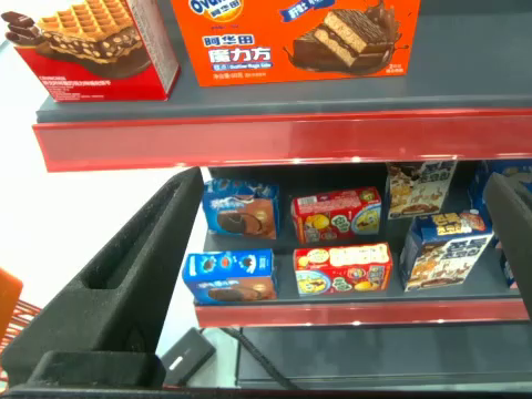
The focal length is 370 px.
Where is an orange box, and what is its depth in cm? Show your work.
Location: (274, 40)
Opposite edges: (185, 43), (412, 43)
Apparent size = 412 - 185 = 227 px
True size ≈ 14.1 cm
Distance = focal length * true size / apparent size = 370 * 14.1 / 227 = 23.0 cm
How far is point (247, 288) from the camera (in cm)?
52.0
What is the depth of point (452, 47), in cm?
27.1
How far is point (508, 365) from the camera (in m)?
0.835
